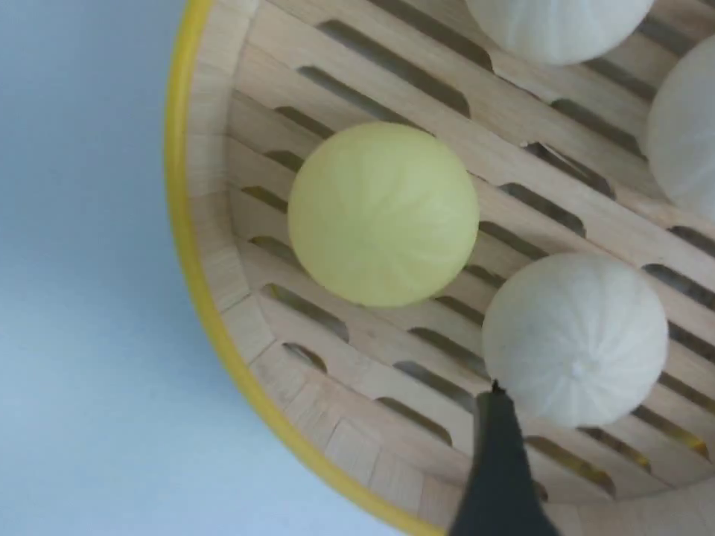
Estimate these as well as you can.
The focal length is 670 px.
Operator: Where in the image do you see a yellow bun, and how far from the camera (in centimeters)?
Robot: column 382, row 214, 18.5 cm
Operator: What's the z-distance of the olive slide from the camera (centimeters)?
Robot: olive slide not found
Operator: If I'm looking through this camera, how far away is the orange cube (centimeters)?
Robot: orange cube not visible
